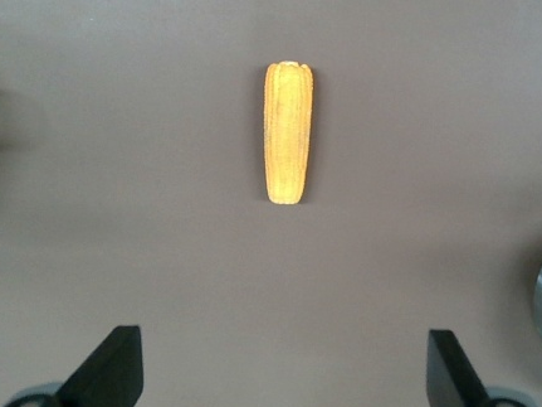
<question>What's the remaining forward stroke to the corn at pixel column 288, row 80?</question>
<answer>Along the gripper's pointing direction, the corn at pixel column 288, row 80 lies ahead of the fingertips by 35.4 centimeters.</answer>
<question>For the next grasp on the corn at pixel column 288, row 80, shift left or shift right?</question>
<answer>Relative to my fingers, the corn at pixel column 288, row 80 is on my left.</answer>
